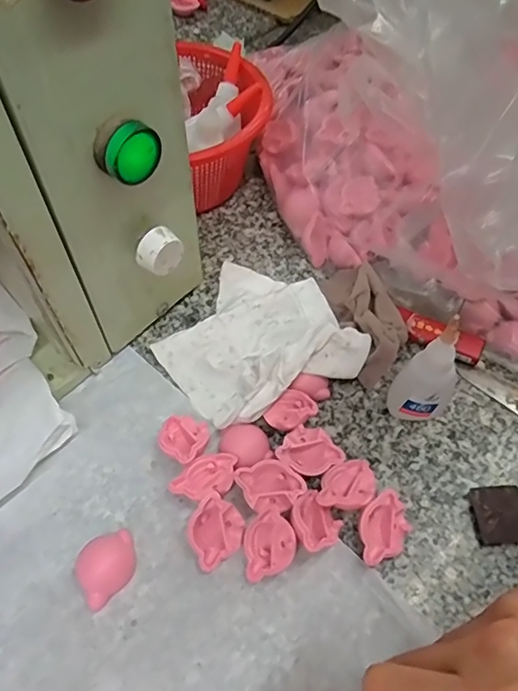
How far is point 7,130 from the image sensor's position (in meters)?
0.210

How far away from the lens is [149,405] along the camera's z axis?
336 millimetres

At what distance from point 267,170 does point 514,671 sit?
355 millimetres

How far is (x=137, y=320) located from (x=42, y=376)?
0.067m

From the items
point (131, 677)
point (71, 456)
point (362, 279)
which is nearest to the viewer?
point (131, 677)

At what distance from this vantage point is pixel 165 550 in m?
0.290

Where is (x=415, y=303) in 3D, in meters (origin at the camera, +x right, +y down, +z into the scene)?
(0.107, -0.029, 0.371)

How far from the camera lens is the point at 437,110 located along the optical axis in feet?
1.010

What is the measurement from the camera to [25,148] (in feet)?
0.721

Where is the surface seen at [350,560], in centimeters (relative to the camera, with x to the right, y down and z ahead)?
(4.9, 11.4, 28.8)

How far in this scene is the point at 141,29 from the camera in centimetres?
22.3

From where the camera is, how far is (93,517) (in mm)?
298

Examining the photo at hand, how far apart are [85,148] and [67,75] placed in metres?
0.033

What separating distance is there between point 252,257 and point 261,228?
1.23 inches

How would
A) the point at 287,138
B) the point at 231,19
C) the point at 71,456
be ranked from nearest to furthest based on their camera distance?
the point at 71,456, the point at 287,138, the point at 231,19

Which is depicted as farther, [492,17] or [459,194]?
[492,17]

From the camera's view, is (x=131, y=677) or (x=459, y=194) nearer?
(x=459, y=194)

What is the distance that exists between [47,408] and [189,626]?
0.466 feet

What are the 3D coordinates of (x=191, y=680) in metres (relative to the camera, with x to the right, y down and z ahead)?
(-0.032, 0.158, 0.256)

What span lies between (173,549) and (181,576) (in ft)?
0.048

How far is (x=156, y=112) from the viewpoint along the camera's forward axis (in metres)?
0.259

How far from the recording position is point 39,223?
0.808 feet

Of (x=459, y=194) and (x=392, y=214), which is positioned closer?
(x=459, y=194)
